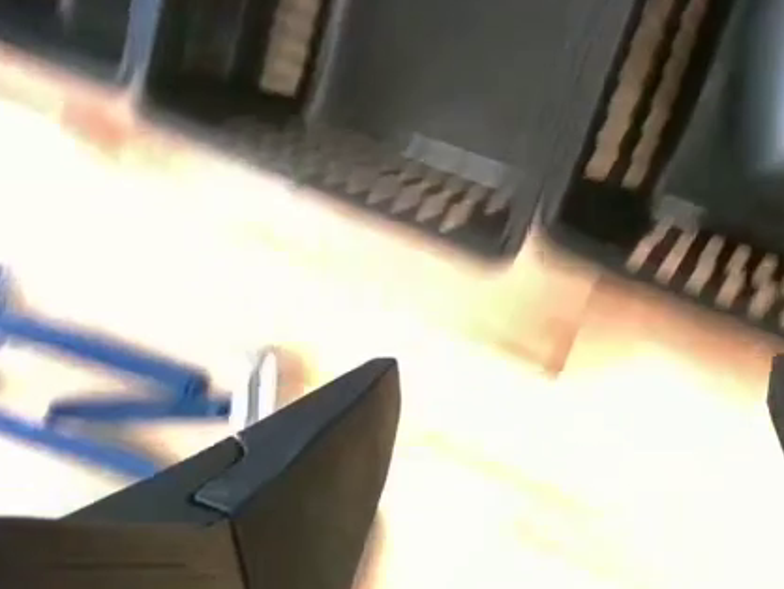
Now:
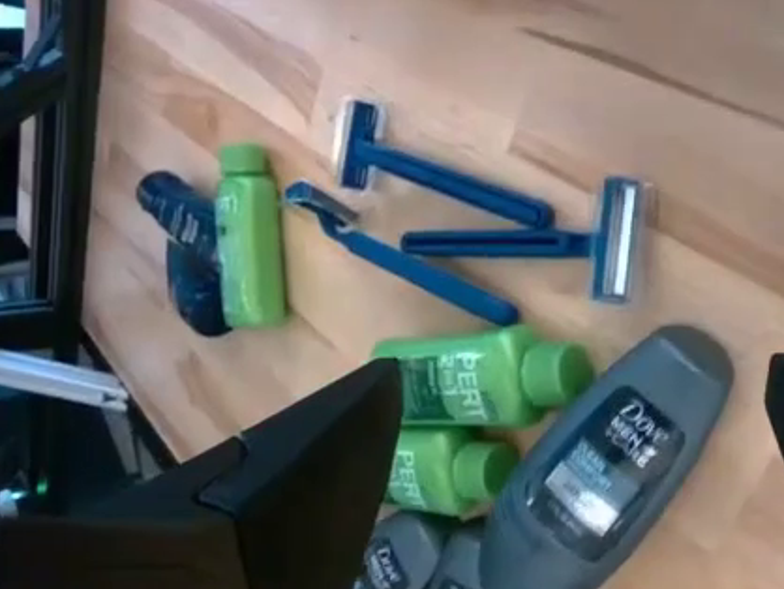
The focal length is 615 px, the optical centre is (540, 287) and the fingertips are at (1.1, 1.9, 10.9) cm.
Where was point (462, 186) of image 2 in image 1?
[106, 349]
